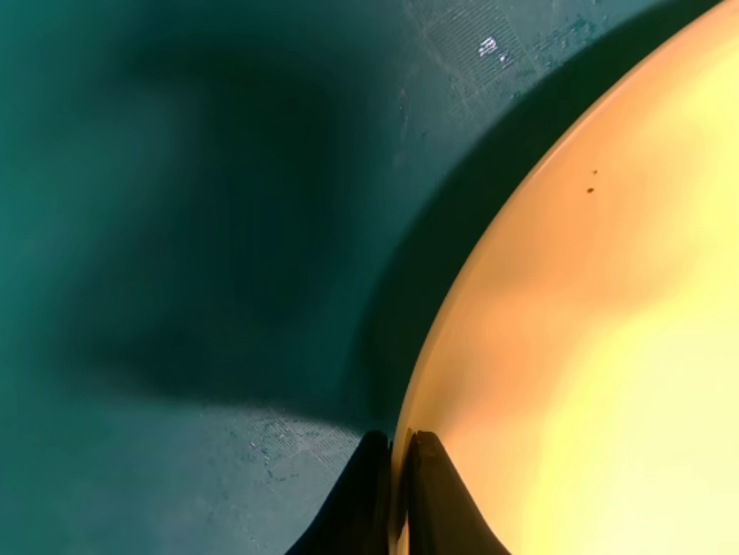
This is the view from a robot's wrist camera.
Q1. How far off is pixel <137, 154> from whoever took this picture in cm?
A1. 8.1

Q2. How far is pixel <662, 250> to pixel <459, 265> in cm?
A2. 3.8

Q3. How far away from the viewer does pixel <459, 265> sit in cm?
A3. 8.7

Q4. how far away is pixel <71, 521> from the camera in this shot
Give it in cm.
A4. 10.4

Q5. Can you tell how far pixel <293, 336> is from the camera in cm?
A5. 9.3

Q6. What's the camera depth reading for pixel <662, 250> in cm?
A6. 8.8

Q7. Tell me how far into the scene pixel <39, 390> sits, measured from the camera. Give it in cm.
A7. 9.4

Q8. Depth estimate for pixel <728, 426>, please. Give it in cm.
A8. 10.4

